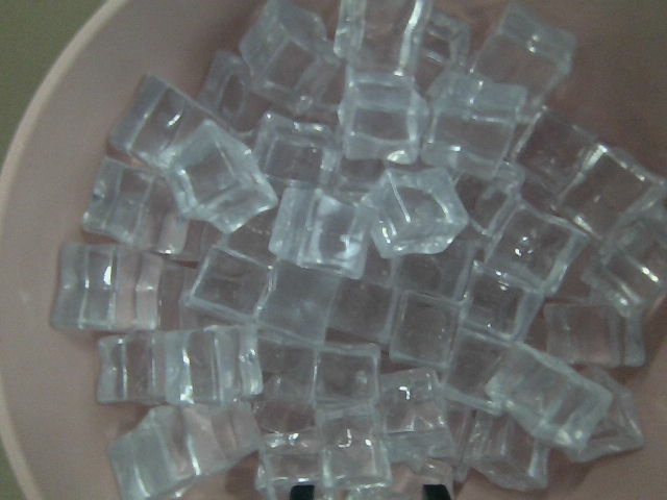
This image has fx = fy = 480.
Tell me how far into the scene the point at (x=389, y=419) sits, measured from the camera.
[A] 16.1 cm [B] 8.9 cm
A

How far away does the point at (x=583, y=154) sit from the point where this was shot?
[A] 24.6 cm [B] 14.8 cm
B

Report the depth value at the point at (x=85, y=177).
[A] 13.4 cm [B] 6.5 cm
A

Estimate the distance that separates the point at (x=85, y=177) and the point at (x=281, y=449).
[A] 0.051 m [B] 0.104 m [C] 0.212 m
B

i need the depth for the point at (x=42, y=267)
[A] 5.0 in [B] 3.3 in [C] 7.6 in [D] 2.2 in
A

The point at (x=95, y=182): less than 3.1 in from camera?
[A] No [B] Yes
A

